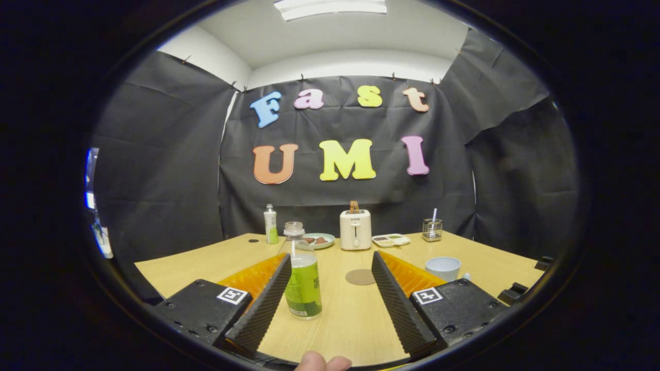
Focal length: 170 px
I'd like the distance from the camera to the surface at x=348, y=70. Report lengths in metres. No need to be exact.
It's roughly 1.05 metres from the lens.

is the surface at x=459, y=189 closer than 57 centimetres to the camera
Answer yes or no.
No.

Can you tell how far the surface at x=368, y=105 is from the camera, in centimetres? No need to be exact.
101 centimetres or so.

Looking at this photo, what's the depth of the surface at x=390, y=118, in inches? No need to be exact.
About 39 inches from the camera.

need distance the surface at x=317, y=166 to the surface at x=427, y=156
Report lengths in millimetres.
I'd say 716 millimetres.

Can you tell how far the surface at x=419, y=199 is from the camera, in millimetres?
That's 936 millimetres.

